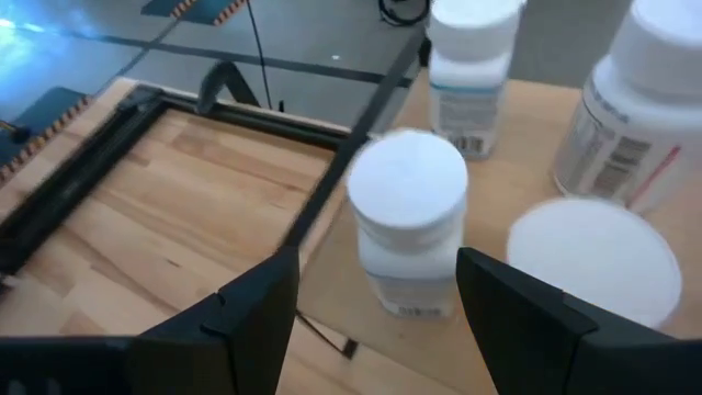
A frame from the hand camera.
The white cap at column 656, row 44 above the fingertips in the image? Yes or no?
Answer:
Yes.
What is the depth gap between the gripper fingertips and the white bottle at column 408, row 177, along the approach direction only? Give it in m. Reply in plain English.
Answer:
The gripper's remaining advance to be level with the white bottle at column 408, row 177 is 0.015 m.
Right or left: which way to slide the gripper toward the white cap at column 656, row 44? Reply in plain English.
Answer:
Relative to my fingers, the white cap at column 656, row 44 is on my right.
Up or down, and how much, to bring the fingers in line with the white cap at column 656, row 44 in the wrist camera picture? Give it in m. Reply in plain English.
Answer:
On the wrist cam picture, the white cap at column 656, row 44 is away from where the fingers aim, vertically, by 0.063 m up.
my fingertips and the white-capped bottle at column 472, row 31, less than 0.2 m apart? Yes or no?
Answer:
yes
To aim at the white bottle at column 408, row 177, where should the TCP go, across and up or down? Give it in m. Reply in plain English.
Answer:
Centering the claw on the white bottle at column 408, row 177 means moving it 0.009 m to the right and 0.022 m up.
